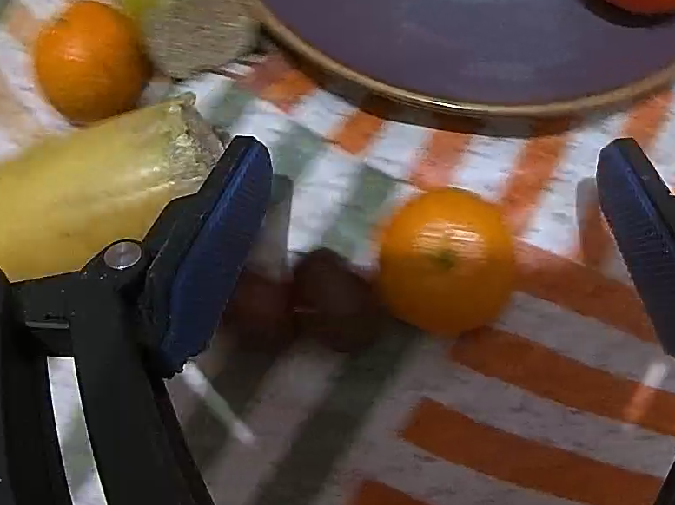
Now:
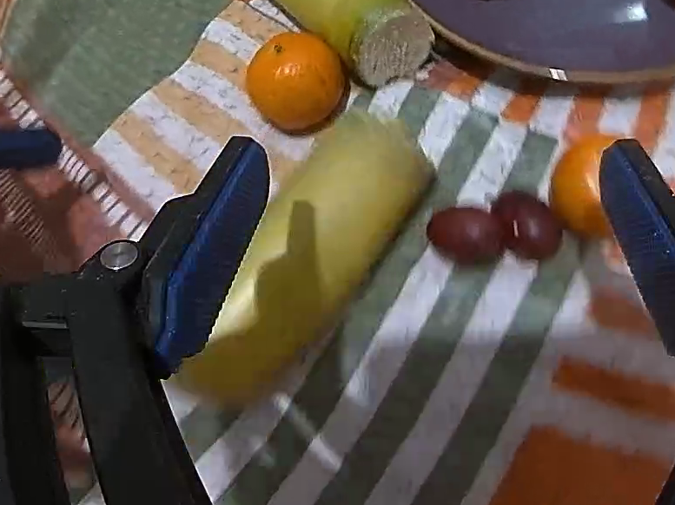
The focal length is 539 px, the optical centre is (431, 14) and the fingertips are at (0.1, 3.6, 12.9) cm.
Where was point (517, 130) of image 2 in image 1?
[347, 161]
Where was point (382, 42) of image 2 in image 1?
[178, 22]
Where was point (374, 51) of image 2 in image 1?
[168, 33]
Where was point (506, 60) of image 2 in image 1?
[336, 66]
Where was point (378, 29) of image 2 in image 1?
[171, 4]
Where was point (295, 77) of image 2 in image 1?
[76, 56]
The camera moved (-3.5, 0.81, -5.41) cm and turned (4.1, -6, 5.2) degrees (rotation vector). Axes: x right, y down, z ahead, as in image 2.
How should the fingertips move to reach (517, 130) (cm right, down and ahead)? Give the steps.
Same point in image 1: (347, 161)
Lens distortion: small
Without the rotation = (347, 161) rotated by (-4.1, 6, -5.2) degrees = (418, 206)
Parallax in x = 418 - 517 = -99 px
Pixels from centre = 418 - 431 = -13 px
Depth = (focal length * move right - pixels from centre * move ahead) / parallax = (539 * (-3.5) - (-13) * (-5.41)) / (-99) = (-1886.5 - 70.33) / (-99) = -1956.83 / (-99) = 19.8 cm
Right of the camera = (x - centre x) * depth / focal length = (517 - 431) * 19.8 / 539 = 3.2 cm
Down from the camera = (y - centre y) * depth / focal length = (130 - 14) * 19.8 / 539 = 4.3 cm
From the fingertips = (right, down, depth) - fingertips = (3.2, 4.3, 19.8) - (0.1, 3.6, 12.9) = (3.1, 0.7, 6.9) cm
Between the fingers? no
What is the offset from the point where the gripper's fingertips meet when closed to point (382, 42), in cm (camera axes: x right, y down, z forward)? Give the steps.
Same point in image 1: (178, 22)
Lens distortion: too large to triangulate
Depth ~ 19.4 cm
Right of the camera = (x - centre x) * depth / focal length = (382 - 431) * 19.4 / 539 = -1.8 cm
Down from the camera = (y - centre y) * depth / focal length = (42 - 14) * 19.4 / 539 = 1.0 cm
From the fingertips = (right, down, depth) - fingertips = (-1.8, 1.0, 19.4) - (0.1, 3.6, 12.9) = (-1.9, -2.6, 6.5) cm
Between the fingers? no
